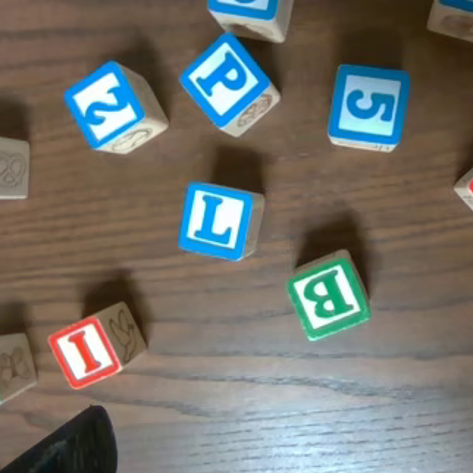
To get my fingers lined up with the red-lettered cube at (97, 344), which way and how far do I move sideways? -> 9.3cm to the left
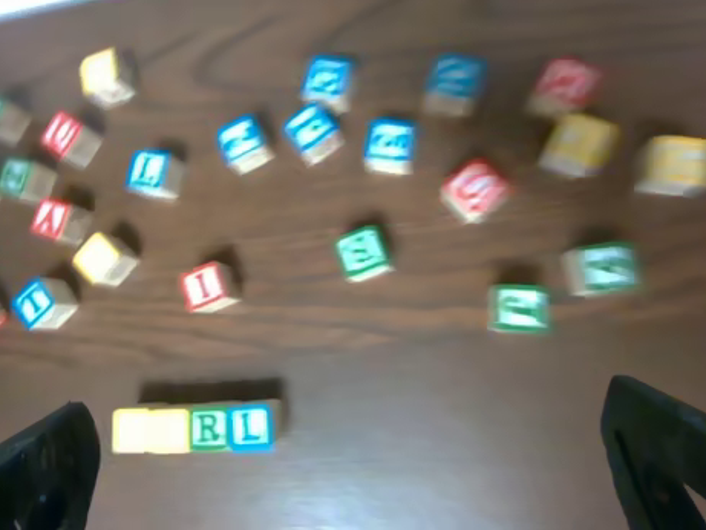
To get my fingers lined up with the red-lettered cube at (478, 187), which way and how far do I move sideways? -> 9.7cm to the right
